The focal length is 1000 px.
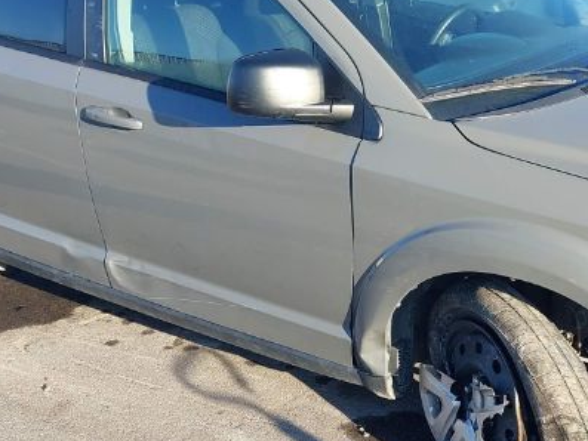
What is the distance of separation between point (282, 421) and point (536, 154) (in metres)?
1.61

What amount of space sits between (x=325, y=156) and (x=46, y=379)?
6.26 ft

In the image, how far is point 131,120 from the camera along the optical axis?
387 cm

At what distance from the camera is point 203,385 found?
4.32 m

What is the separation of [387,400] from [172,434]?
0.86 m

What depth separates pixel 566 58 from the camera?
364 centimetres

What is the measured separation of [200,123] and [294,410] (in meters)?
1.23

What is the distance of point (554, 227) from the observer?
9.44 feet

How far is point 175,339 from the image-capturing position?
4.79 meters

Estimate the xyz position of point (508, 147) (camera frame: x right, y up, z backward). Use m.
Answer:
(0.66, 0.23, -3.04)

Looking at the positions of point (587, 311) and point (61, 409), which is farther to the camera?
point (61, 409)

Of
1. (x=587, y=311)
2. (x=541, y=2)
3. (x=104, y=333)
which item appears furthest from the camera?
(x=104, y=333)

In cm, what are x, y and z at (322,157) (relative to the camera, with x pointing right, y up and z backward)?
(10, 21, -336)

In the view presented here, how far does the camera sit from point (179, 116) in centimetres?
372

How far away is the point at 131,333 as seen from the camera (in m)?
4.91

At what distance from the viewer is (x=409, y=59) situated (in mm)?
3363

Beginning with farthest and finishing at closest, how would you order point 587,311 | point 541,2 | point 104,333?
point 104,333, point 541,2, point 587,311

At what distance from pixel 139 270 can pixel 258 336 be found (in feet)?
2.04

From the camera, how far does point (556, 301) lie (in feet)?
10.5

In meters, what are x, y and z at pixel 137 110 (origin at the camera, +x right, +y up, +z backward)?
(-0.58, 0.40, -3.85)

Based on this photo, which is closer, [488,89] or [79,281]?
[488,89]

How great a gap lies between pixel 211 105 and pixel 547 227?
1338 mm
